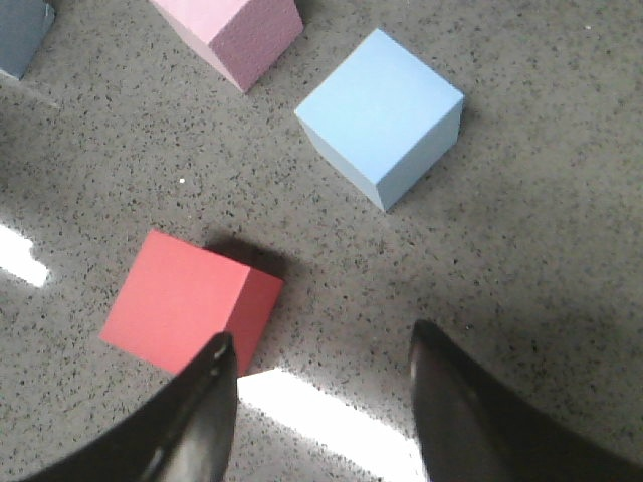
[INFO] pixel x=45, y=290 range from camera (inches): 13.0
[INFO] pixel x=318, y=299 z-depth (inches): 11.5
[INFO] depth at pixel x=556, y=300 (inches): 10.5
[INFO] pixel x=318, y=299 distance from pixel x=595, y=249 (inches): 6.0
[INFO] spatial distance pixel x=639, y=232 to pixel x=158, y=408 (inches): 10.6
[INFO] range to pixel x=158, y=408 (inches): 3.2
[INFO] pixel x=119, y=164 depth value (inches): 13.4
